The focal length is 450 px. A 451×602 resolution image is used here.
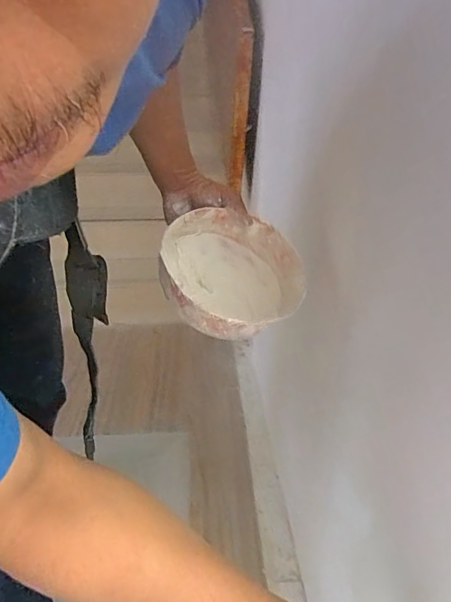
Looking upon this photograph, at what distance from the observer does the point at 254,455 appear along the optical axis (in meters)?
1.20

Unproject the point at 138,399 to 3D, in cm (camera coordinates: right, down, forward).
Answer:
(-26.8, 30.2, 139.4)

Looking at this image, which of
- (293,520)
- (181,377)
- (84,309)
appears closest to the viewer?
(84,309)

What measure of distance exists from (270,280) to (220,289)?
84 millimetres

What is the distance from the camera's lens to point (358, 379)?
22.89 inches

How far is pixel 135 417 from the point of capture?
131.1 centimetres

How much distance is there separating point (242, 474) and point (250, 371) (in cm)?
38.9

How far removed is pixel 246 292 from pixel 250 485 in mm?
649

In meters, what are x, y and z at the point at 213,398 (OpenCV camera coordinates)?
(-0.039, 0.308, 1.436)

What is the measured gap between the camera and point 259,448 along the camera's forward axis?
121.3 cm

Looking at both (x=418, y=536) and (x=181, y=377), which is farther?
(x=181, y=377)

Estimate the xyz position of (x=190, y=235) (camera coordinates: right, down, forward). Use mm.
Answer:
(-52, -97, 667)

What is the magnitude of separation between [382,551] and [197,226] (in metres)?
0.48

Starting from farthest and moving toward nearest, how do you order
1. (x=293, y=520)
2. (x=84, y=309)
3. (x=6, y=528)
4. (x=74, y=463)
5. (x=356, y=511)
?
(x=293, y=520) → (x=356, y=511) → (x=84, y=309) → (x=74, y=463) → (x=6, y=528)

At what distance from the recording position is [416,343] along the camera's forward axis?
0.43m

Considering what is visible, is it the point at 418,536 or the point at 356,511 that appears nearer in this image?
the point at 418,536

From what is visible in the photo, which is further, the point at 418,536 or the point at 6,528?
the point at 418,536

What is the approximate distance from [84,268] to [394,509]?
0.41m

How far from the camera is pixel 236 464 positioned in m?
1.19

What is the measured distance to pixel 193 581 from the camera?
13.38 inches

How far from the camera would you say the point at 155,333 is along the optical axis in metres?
1.71

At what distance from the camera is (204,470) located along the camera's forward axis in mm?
1173

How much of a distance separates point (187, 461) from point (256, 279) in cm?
70.1
